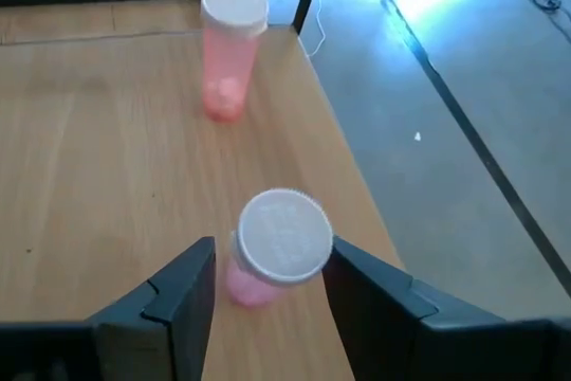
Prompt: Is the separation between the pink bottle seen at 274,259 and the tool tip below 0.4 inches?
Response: no

